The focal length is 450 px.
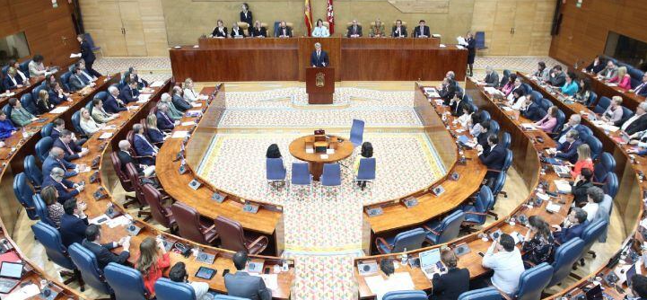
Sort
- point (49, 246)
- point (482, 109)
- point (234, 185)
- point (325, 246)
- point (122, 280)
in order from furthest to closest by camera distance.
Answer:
1. point (482, 109)
2. point (234, 185)
3. point (325, 246)
4. point (49, 246)
5. point (122, 280)

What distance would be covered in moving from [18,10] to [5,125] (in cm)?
813

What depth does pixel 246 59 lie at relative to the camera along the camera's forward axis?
58.4ft

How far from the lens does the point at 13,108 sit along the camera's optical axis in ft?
37.4

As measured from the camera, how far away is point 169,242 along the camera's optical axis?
6634 mm

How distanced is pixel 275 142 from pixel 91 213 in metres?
5.99

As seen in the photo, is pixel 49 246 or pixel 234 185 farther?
pixel 234 185

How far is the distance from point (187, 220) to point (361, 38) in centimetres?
1215

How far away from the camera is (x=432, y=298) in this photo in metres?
5.78

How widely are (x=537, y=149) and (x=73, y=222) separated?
29.5ft

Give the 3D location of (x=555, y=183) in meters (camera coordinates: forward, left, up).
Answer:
(8.27, -4.29, -0.63)

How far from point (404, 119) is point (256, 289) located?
10080 mm

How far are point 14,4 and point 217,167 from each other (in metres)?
11.3

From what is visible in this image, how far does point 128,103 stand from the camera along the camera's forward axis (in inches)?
516

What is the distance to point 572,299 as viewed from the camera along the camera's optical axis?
5.40m

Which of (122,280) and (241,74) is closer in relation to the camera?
(122,280)

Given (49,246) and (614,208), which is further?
(614,208)

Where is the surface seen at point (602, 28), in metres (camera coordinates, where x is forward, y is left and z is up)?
(17.65, -10.75, 4.65)

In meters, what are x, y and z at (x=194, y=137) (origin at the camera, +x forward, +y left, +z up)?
(10.99, 3.13, 0.28)

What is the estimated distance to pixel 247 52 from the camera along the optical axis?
17.7 meters

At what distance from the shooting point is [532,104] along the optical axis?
11865mm

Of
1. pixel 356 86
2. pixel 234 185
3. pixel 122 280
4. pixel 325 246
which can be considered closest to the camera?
pixel 122 280

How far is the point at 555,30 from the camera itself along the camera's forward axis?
21104 mm
